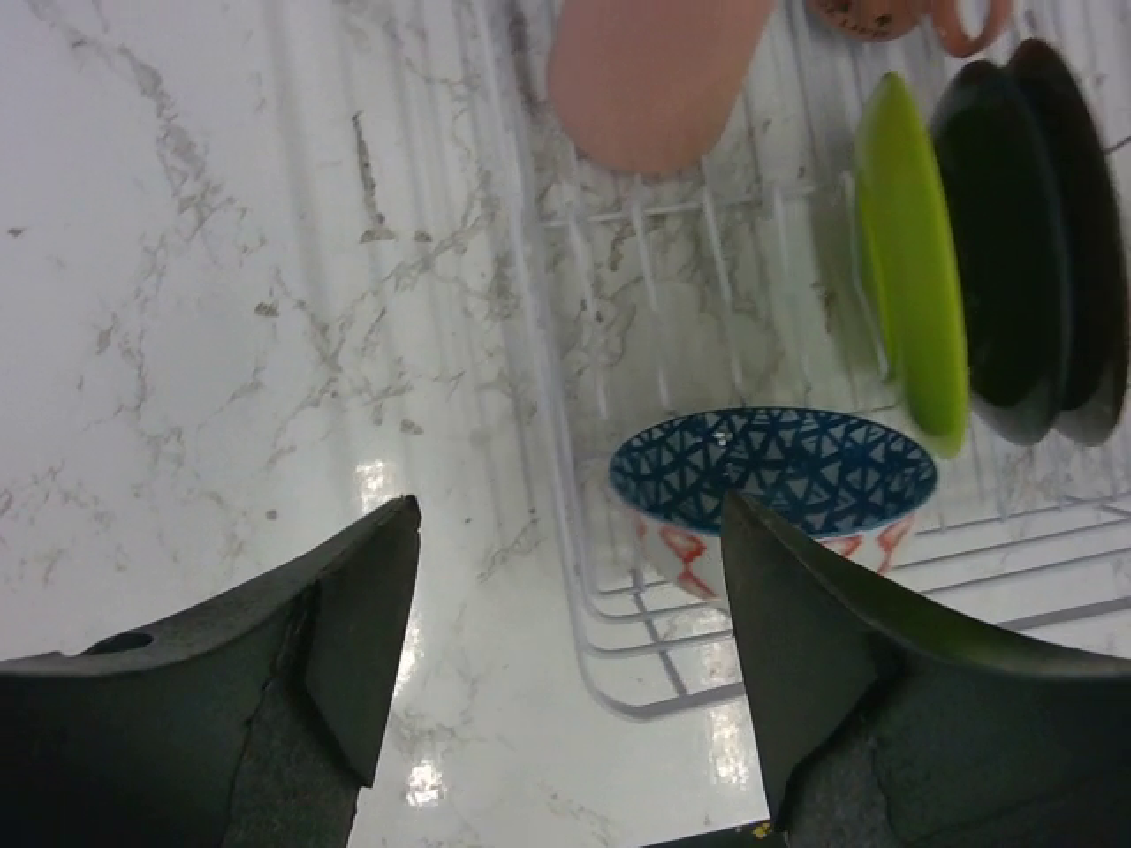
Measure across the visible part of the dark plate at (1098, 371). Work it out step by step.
Real size ≈ 13.5 cm
Opposite edges: (1051, 49), (1104, 441)
Apparent size = √((1104 − 1051)² + (441 − 49)²) = 396 px
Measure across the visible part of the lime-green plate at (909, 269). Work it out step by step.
Real size ≈ 13.6 cm
Opposite edges: (878, 83), (940, 454)
Apparent size = √((940 − 878)² + (454 − 83)²) = 376 px
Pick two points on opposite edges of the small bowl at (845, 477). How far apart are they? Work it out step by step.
Real size ≈ 11.0 cm
Opposite edges: (634, 528), (932, 461)
Apparent size = √((932 − 634)² + (528 − 461)²) = 305 px
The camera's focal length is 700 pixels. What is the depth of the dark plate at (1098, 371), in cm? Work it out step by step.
Depth = focal length × real size / apparent size = 700 × 13.5 / 396 = 23.9 cm
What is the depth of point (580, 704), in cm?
33.0
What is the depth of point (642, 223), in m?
0.335
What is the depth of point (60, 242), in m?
0.309
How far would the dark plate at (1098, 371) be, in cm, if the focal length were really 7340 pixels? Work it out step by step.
Depth = focal length × real size / apparent size = 7340 × 13.5 / 396 = 250.2 cm
